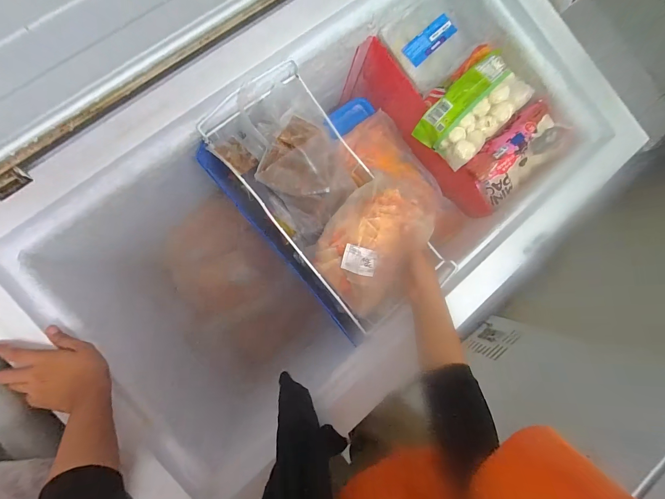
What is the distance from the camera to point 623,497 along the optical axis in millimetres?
211

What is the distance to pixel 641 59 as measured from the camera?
3.659ft

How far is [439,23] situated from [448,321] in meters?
0.643

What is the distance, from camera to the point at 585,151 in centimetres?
59.8

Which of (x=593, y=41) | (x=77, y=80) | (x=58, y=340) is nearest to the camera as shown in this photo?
(x=77, y=80)

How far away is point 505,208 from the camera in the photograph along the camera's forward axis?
2.031ft

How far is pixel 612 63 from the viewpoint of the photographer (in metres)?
1.206

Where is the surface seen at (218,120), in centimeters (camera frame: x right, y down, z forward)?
(-19.5, -22.1, 50.4)

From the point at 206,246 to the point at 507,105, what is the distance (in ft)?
2.526

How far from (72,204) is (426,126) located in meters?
0.636

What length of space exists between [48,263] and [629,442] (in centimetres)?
135.1

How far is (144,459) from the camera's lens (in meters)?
0.424

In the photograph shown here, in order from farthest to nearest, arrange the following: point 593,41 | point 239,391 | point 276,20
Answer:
1. point 593,41
2. point 239,391
3. point 276,20

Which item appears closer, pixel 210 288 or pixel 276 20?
pixel 276 20

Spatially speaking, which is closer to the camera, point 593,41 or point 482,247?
point 482,247

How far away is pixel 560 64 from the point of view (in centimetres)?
59.4

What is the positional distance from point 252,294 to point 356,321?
41.2cm

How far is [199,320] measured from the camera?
798 mm

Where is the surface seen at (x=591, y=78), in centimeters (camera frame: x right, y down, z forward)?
(51.5, -33.9, 58.5)

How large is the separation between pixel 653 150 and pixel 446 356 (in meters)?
1.659

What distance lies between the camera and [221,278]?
82.3 cm

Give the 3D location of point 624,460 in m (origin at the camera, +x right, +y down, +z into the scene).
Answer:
(0.781, 0.564, 0.786)
